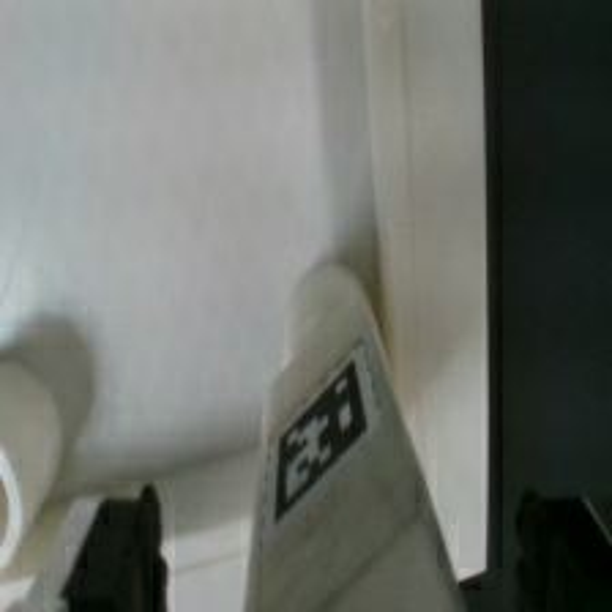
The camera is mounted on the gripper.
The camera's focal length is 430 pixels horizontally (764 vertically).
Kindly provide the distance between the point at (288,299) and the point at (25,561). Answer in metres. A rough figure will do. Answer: 0.10 meters or so.
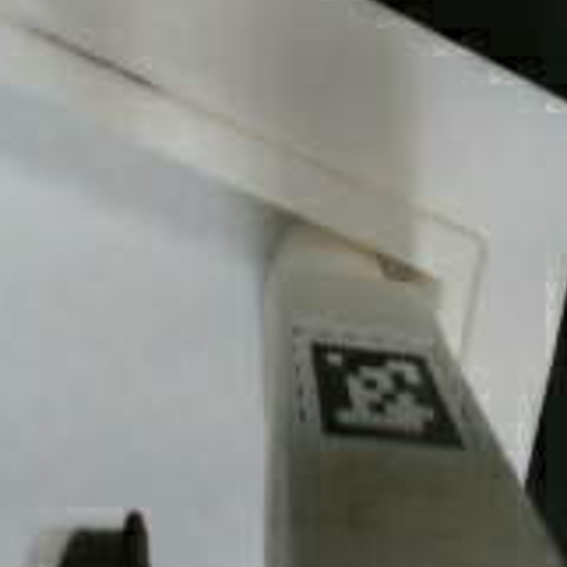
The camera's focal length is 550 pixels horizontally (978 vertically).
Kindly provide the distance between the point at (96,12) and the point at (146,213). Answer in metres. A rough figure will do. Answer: 0.04 meters or so.
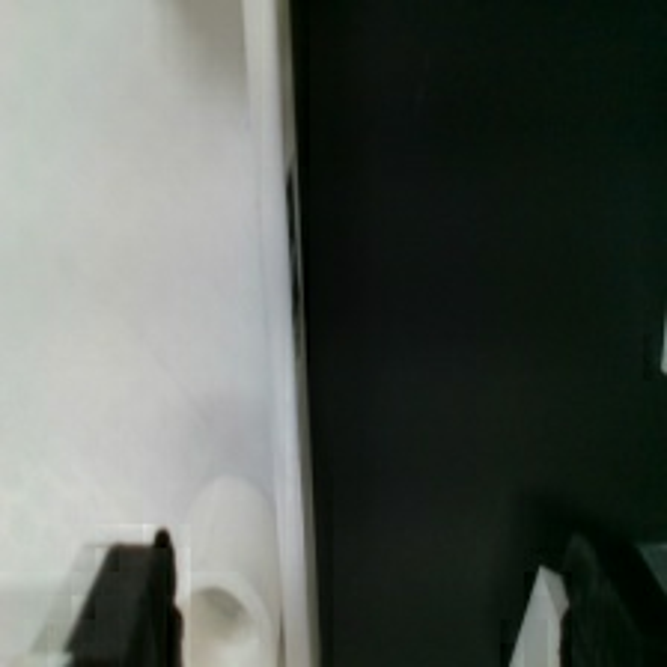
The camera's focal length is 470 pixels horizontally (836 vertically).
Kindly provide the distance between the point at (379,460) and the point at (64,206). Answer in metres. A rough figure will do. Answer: 0.10 meters or so.
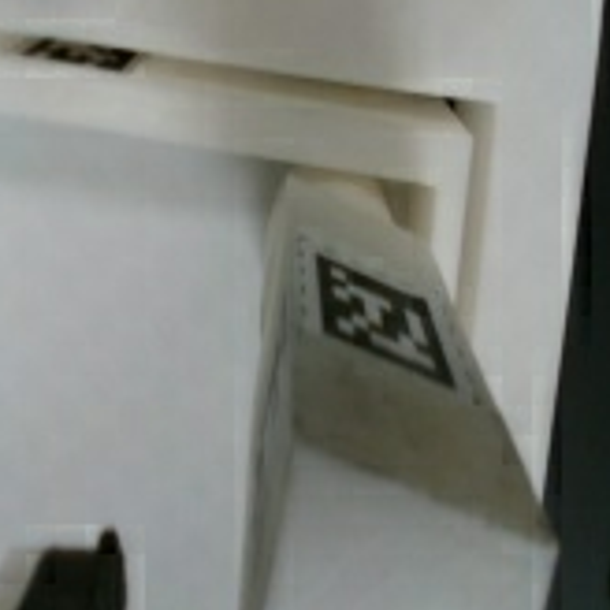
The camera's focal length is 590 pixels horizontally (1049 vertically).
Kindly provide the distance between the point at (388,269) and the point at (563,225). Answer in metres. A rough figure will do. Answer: 0.04 meters or so.
